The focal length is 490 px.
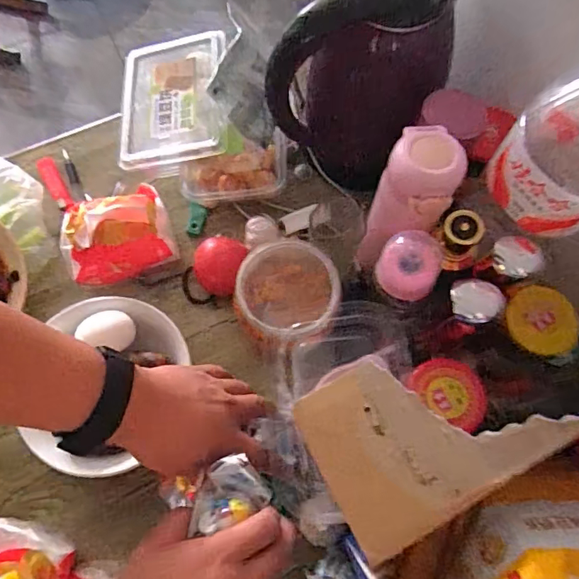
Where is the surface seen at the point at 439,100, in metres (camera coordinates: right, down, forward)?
(0.133, -0.167, 0.431)

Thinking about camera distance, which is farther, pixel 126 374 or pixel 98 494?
pixel 98 494

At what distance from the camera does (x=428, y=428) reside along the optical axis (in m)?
0.336

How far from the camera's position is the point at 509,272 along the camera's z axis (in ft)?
1.345

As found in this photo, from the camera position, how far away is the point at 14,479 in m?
0.503

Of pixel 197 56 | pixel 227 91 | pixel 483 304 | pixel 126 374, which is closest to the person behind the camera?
pixel 126 374

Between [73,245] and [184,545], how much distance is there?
0.345 metres

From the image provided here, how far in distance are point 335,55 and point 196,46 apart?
0.176 metres

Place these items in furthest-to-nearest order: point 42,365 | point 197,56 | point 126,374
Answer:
point 197,56 → point 126,374 → point 42,365

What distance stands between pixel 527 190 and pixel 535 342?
140 millimetres

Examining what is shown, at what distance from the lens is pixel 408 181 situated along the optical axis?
397mm

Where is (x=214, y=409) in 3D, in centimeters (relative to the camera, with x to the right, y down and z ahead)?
(-6.0, 9.6, 39.1)

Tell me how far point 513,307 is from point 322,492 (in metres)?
0.250

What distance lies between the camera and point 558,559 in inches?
12.33

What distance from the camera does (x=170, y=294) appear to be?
1.878 ft

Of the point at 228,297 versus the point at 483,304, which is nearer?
the point at 483,304

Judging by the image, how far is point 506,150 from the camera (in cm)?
40.6

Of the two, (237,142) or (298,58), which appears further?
(237,142)

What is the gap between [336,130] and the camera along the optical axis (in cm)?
54.8

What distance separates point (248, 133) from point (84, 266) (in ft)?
0.769

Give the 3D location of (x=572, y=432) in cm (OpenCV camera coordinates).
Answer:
(19.3, 9.7, 33.2)

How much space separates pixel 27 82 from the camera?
1.241 m

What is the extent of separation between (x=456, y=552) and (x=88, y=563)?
0.340m
